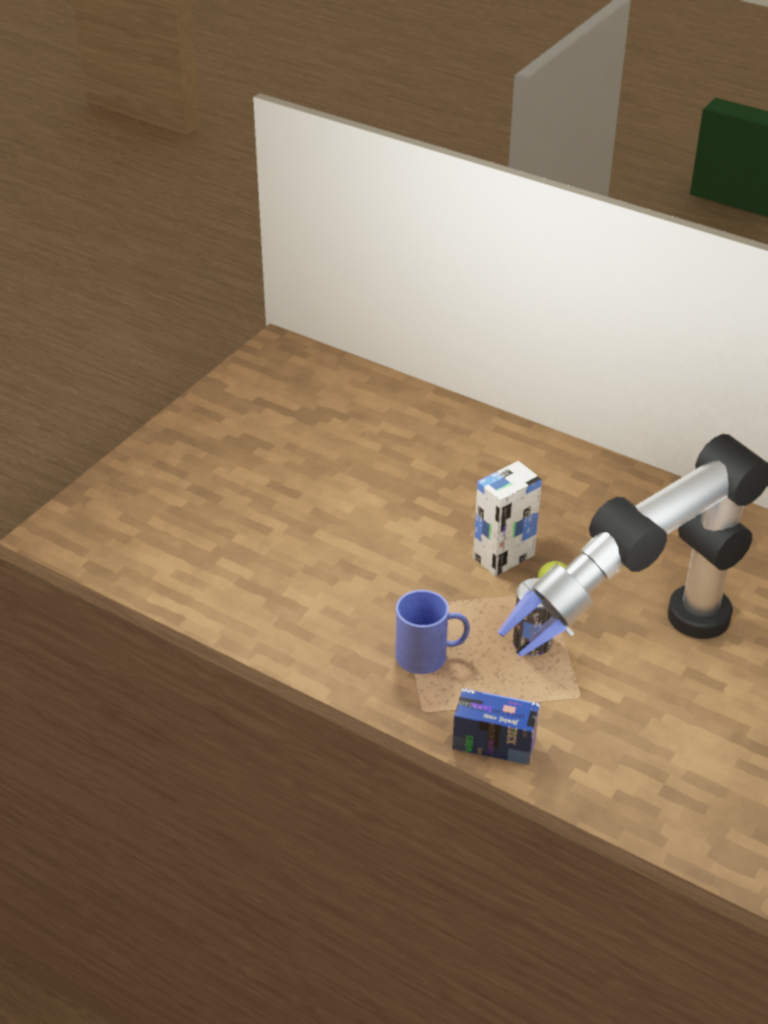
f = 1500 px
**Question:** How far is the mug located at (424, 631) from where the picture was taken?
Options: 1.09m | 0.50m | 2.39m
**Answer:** 2.39m

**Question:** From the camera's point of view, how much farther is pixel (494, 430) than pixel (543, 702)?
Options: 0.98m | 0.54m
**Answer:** 0.54m

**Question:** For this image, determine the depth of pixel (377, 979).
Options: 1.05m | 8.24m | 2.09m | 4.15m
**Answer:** 2.09m

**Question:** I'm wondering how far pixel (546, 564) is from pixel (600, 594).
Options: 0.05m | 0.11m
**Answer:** 0.11m

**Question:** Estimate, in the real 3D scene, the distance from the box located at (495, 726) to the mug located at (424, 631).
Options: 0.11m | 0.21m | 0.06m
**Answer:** 0.21m

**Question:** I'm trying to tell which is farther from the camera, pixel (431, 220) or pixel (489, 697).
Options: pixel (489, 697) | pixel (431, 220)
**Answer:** pixel (431, 220)

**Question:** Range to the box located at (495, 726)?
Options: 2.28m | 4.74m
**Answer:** 2.28m

